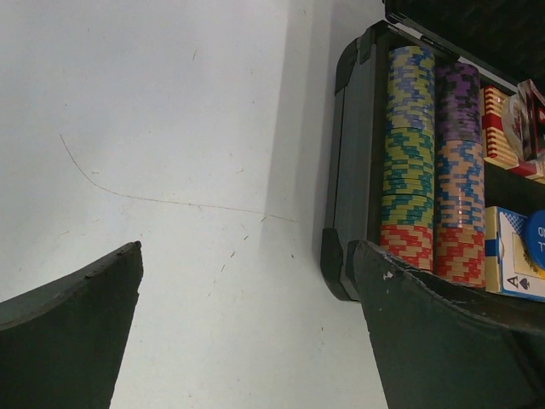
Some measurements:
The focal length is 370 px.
**Which is further into the scene, the point at 215,146 or the point at 478,359?**
I'd go with the point at 215,146.

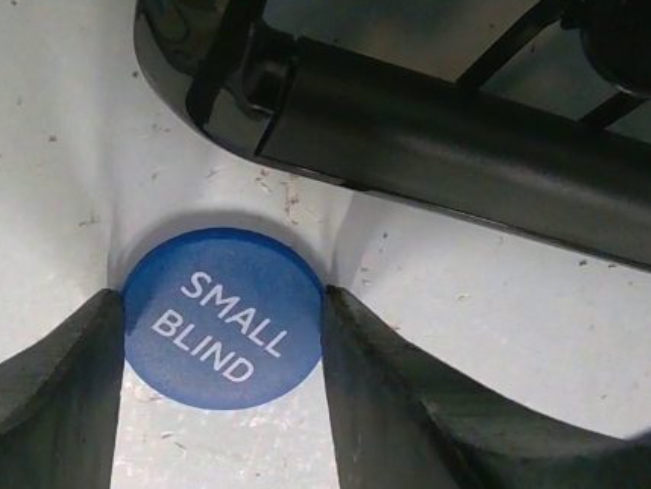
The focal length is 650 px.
**Which is further into the scene, the point at 181,488 or the point at 595,237?**
I'd go with the point at 181,488.

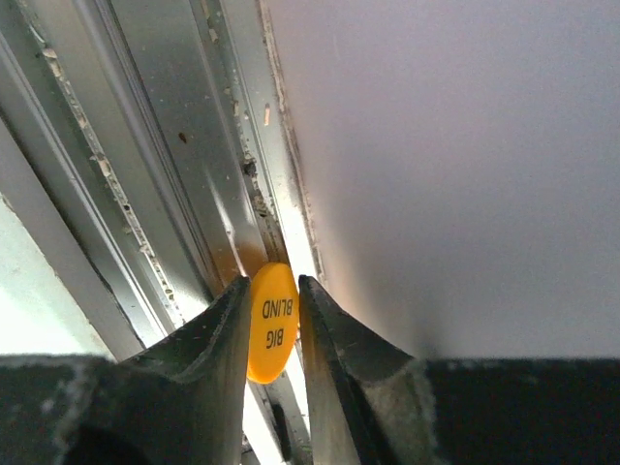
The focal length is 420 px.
**Which is further into the scene, the point at 231,172 or the point at 401,362?**
I'd go with the point at 231,172.

